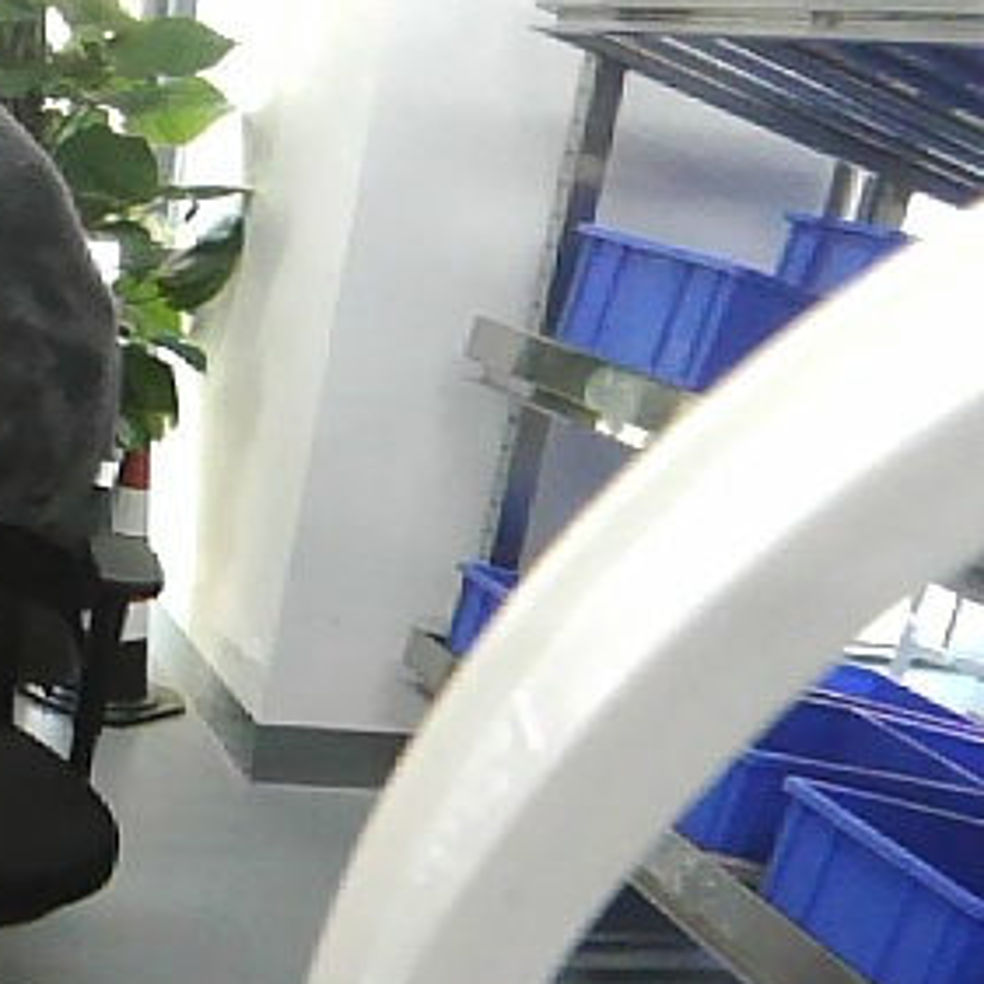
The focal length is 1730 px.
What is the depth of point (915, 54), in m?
2.066
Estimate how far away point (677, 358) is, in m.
2.210
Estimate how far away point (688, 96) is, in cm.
271.3
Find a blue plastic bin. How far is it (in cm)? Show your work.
Position in the image: (677, 313)
Edges: (664, 378), (698, 253)
Size in the image = √((698 − 664)² + (378 − 253)²) = 130 px
Physical size ≈ 15.9 cm
Distance from the camera = focal length × physical size ÷ size in the image = 1730 × 15.9 ÷ 130 = 211.6 cm
